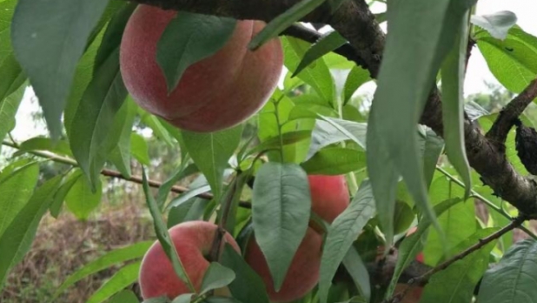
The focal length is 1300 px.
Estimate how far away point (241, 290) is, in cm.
74.9
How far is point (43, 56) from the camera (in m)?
0.429
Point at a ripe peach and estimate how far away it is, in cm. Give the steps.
Position in the image: (203, 79)
Opposite edges: (120, 60), (273, 88)
Apparent size = sqrt((273 - 120)^2 + (88 - 60)^2) = 156 px
True size ≈ 7.4 cm
Depth = focal length * true size / apparent size = 1300 * 7.4 / 156 = 61.7 cm
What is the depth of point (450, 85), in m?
0.451
